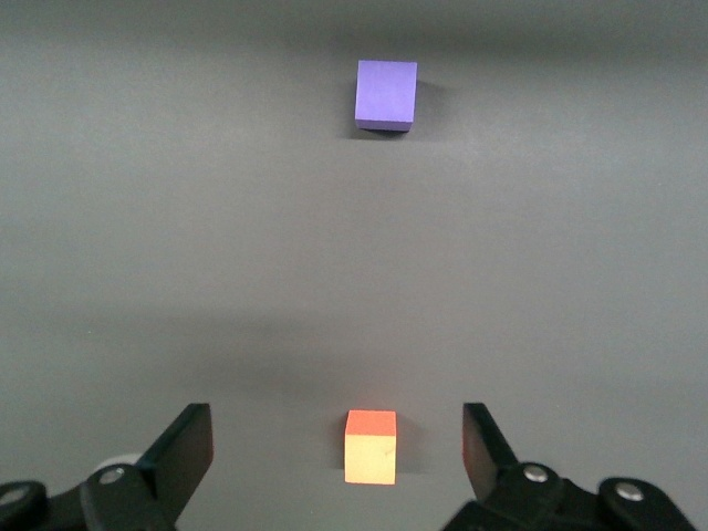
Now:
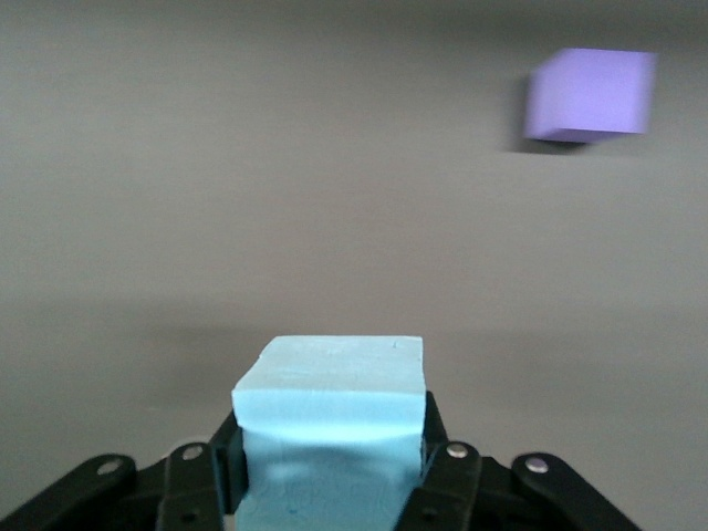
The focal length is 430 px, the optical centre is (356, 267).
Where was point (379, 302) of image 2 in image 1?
[247, 254]
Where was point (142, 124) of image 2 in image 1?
[74, 121]
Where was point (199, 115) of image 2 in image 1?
[114, 114]
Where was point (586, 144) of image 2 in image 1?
[402, 132]
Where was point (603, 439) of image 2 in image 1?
[427, 369]
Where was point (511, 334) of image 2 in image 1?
[349, 282]
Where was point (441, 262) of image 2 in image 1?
[293, 224]
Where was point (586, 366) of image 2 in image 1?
[411, 309]
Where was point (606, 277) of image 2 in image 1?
[423, 237]
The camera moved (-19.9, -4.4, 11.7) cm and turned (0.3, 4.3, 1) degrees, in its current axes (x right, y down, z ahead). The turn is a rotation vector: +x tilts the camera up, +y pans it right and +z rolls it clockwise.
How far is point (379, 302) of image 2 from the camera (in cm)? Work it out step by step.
In image 1: (247, 254)
Lens distortion: small
Corrected for the turn = (247, 254) rotated by (-0.3, -4.3, -1) degrees = (212, 258)
Disparity in x = 212 - 379 = -167 px
Pixels from centre = 212 - 356 = -144 px
Depth = (focal length * move right - pixels from centre * move ahead) / disparity = (430 * (-19.9) - (-144) * 11.7) / (-167) = (-8557 - (-1684.8)) / (-167) = -6872.2 / (-167) = 41.2 cm
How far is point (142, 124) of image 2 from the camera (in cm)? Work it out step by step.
In image 1: (74, 121)
Lens distortion: small
Corrected for the turn = (74, 121) rotated by (-0.3, -4.3, -1) degrees = (23, 121)
Disparity in x = 23 - 142 = -119 px
Pixels from centre = 23 - 356 = -333 px
Depth = (focal length * move right - pixels from centre * move ahead) / disparity = (430 * (-19.9) - (-333) * 11.7) / (-119) = (-8557 - (-3896.1)) / (-119) = -4660.9 / (-119) = 39.2 cm
